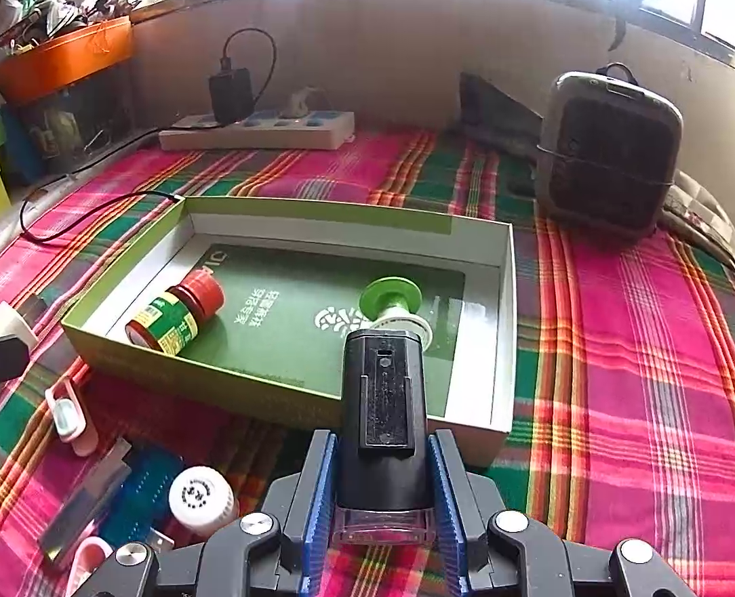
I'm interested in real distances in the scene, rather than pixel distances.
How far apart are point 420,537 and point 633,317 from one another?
9.21 inches

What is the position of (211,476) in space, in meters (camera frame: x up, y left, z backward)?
(-0.072, 0.064, -0.151)

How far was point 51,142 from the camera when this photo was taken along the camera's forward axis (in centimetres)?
47.9

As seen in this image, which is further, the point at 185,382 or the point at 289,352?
the point at 289,352

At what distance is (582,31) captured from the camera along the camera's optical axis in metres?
0.367

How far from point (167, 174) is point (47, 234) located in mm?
158

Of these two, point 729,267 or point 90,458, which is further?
point 729,267

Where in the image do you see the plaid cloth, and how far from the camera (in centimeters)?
[651, 358], 21.7 centimeters

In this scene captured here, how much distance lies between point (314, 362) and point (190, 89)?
558 mm

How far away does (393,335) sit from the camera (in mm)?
133

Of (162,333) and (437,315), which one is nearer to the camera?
(162,333)

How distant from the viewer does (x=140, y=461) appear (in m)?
0.161

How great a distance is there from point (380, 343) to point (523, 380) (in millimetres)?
116

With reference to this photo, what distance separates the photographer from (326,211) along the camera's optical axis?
27.9 cm

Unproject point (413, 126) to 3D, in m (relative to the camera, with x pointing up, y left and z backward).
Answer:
(0.227, -0.059, -0.512)

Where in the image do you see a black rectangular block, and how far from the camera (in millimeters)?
(384, 398), 116 millimeters

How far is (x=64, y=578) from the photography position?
0.121 m

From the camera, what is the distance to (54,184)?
1.528ft

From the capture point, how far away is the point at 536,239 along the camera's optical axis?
31.2 cm

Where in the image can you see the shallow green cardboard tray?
(506,290)
